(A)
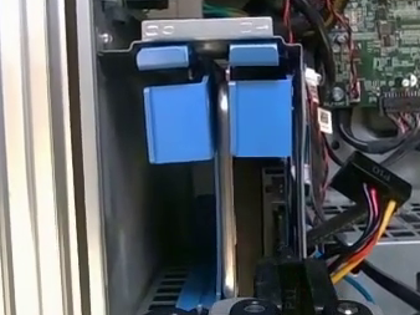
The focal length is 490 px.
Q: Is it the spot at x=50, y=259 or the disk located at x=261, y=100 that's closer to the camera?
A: disk located at x=261, y=100
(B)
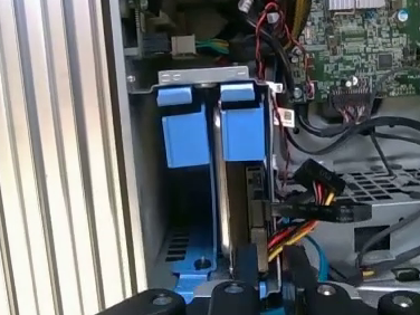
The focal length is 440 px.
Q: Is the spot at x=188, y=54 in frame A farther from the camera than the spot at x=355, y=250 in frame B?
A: no
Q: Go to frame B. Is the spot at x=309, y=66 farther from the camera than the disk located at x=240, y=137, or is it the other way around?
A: spot at x=309, y=66
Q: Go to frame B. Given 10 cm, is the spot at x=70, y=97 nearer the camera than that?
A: no
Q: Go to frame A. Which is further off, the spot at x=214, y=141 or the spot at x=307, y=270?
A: spot at x=214, y=141
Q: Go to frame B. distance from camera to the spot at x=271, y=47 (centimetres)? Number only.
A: 27
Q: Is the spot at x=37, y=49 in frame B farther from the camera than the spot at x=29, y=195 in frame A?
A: no
